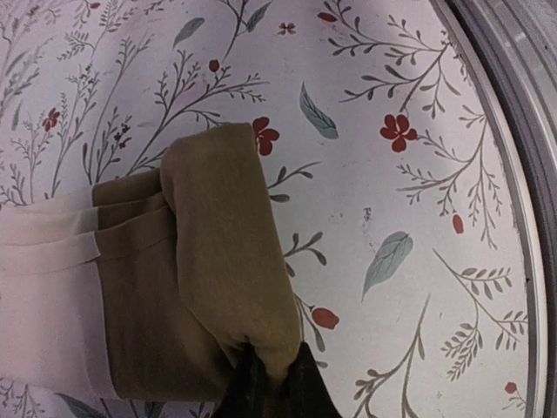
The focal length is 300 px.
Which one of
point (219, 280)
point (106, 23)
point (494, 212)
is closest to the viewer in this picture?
point (219, 280)

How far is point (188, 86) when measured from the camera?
0.132 meters

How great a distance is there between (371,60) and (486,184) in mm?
84

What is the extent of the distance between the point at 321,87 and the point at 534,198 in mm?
132

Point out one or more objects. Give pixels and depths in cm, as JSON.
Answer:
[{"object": "tan underwear", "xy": [218, 261], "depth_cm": 8.4}]

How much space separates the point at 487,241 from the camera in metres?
0.110

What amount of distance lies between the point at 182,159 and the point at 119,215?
1.72 inches

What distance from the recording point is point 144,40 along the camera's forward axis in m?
0.142

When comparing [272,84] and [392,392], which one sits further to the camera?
[272,84]

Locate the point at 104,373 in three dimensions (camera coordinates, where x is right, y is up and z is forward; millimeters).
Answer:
(-72, -71, 97)

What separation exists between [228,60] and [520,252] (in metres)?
0.172

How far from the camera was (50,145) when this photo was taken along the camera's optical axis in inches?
5.00

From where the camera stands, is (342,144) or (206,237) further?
(342,144)

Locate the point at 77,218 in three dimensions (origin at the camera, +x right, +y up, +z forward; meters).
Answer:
(-0.088, -0.006, 0.112)

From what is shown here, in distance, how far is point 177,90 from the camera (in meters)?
0.132

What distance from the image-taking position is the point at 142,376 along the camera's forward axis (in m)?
0.095

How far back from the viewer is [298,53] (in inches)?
5.34

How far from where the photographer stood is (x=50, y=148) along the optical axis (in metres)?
0.126
